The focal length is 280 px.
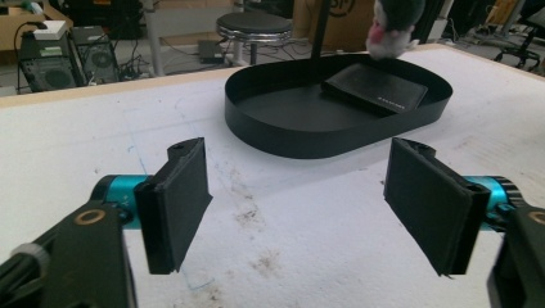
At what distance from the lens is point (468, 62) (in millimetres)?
572

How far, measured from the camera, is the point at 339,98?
360mm

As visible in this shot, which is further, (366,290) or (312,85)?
(312,85)

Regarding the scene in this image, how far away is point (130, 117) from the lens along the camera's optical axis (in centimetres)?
28.6

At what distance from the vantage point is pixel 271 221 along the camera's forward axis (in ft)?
0.650

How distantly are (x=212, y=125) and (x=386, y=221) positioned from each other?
0.186 meters

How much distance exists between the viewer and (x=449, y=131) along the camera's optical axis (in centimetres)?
32.4

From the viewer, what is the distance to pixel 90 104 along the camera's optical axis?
11.82 inches

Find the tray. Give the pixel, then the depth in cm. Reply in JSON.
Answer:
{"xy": [302, 137], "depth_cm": 24.4}

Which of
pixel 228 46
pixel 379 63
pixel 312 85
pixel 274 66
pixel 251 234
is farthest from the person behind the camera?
pixel 228 46

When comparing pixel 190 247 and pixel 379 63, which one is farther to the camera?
pixel 379 63

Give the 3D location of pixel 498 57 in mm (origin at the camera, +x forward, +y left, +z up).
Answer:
(2732, -2225, 961)

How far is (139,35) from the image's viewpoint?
2.224 meters

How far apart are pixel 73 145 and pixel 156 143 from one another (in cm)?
6.8

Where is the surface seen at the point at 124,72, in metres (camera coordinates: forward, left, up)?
(1.718, 0.921, 0.507)

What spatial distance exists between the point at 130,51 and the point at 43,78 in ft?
3.095

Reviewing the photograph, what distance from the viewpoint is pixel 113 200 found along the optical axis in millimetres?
76

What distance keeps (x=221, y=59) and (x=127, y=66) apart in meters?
0.630
